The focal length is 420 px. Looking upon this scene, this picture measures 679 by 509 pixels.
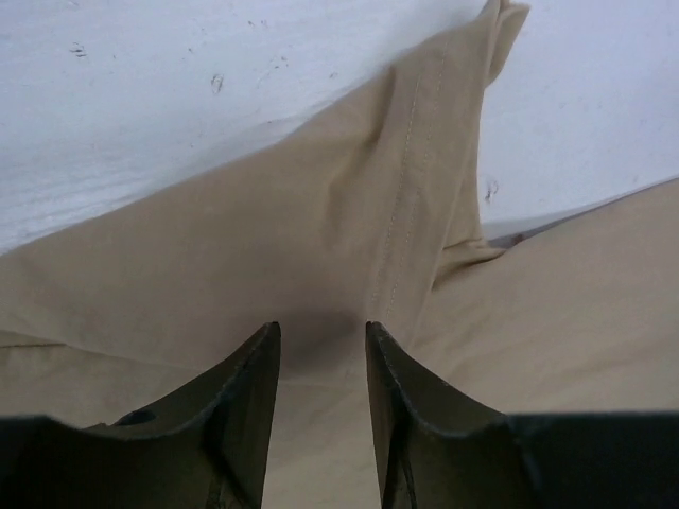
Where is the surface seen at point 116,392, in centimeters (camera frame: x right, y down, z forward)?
(-8.9, 5.2, 15.8)

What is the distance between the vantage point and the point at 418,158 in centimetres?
15.9

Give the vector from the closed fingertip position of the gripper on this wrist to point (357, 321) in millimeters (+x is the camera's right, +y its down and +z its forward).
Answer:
(13, 2, 24)

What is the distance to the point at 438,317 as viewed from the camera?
0.182 meters

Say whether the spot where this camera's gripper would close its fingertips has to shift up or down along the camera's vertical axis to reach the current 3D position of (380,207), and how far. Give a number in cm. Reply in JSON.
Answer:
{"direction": "up", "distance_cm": 4.4}

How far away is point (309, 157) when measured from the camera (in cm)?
15.3

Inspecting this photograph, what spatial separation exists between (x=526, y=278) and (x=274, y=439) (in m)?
0.136

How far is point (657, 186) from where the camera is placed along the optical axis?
0.202 m

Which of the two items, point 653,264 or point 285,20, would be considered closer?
point 285,20

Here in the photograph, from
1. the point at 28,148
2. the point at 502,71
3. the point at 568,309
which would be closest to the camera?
the point at 28,148

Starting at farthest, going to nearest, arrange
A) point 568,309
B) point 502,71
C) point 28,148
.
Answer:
1. point 568,309
2. point 502,71
3. point 28,148

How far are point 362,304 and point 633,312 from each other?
0.495 feet

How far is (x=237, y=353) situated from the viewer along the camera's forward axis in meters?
0.112

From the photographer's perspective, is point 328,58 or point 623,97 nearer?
point 328,58

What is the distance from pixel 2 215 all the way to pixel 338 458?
0.163 meters

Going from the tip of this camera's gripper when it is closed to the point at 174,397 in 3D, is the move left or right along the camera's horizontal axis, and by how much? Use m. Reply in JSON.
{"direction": "left", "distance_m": 0.027}

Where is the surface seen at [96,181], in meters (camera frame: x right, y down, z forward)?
(-0.087, -0.027, 0.143)

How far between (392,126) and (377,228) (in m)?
0.039

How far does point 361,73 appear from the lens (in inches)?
6.20

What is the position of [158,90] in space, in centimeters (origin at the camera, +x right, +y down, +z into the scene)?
(-6.5, -5.8, 14.2)

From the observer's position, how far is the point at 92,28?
13.4 cm

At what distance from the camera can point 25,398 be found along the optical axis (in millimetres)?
152

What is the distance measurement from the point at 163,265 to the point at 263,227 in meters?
0.039

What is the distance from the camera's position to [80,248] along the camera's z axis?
14.5cm

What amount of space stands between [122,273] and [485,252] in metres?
0.145

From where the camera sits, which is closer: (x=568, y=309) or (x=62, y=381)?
(x=62, y=381)

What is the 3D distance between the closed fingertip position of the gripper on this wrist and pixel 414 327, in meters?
0.045
